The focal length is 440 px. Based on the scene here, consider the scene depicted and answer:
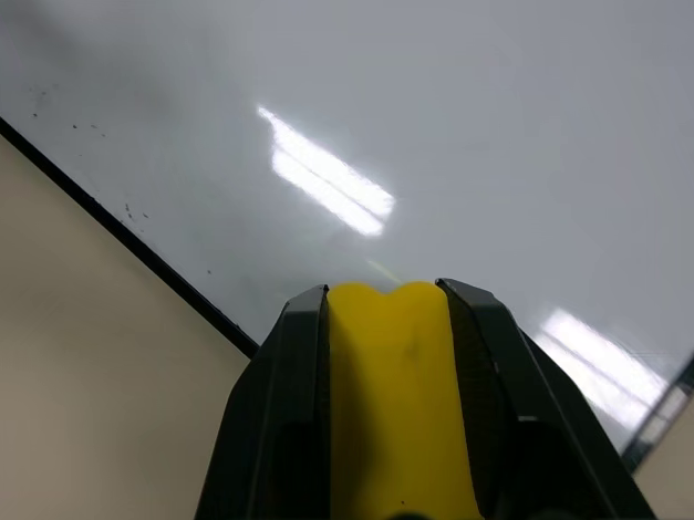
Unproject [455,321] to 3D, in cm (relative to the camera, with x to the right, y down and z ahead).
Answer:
(2.2, 1.2, 8.8)

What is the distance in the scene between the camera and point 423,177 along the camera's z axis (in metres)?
0.138

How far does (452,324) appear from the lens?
0.296ft

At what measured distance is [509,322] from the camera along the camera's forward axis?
0.077 m

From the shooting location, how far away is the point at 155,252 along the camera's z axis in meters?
0.142

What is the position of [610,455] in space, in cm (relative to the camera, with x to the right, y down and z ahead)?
(3.6, 2.7, 5.9)

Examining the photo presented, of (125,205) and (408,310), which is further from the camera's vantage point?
(125,205)

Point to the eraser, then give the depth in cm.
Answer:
[390,383], 8.4 cm

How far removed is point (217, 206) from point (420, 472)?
0.339 ft

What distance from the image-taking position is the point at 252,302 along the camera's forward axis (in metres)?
0.135

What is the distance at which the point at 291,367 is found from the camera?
2.72 inches

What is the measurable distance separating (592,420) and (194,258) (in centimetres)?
11.7

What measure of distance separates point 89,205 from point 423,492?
0.140 meters

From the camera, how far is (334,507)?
7.3 cm

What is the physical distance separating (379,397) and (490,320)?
0.025 m

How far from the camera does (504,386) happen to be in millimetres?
65

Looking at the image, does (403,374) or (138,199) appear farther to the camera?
(138,199)

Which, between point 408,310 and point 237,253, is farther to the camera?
point 237,253
